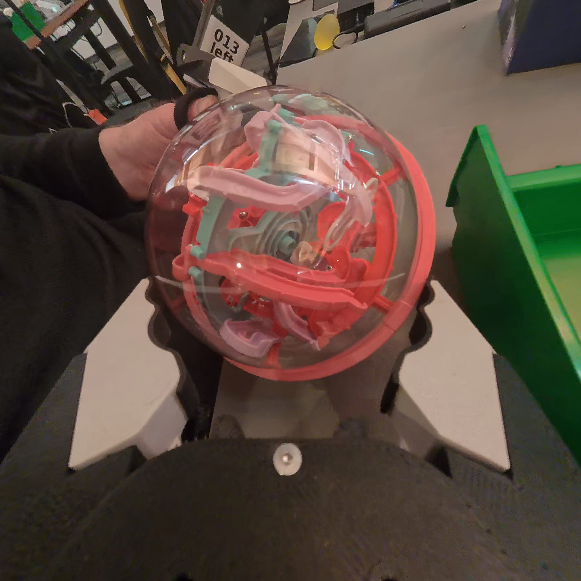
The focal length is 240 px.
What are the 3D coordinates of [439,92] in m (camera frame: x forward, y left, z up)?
(0.302, -0.185, 0.246)

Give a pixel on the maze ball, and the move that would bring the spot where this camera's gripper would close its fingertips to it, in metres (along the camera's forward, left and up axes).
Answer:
(289, 226), offset (-0.050, 0.001, 0.012)

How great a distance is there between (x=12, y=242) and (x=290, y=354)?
201 millimetres

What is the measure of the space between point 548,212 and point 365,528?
0.782ft

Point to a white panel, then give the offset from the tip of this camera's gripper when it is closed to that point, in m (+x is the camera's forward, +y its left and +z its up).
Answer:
(408, 94), offset (0.164, -0.153, 0.240)

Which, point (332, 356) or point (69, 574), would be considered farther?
point (332, 356)

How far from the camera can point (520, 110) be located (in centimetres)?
25.3

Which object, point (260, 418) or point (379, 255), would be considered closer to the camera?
point (379, 255)

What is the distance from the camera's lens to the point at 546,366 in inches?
3.55

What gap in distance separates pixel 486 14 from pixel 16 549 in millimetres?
624

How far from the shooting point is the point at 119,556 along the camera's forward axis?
38 mm

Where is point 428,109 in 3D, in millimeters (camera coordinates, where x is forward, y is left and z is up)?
(294, -166, 217)

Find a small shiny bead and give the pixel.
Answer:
[243, 215]

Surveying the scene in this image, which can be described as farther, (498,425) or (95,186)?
(95,186)

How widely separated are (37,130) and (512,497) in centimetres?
127.1

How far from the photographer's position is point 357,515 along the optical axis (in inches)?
1.67

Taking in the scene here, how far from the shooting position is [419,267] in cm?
11.1

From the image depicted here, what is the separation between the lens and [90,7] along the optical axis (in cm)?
205.4

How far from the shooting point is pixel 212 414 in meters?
0.21

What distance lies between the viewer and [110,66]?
7.777ft
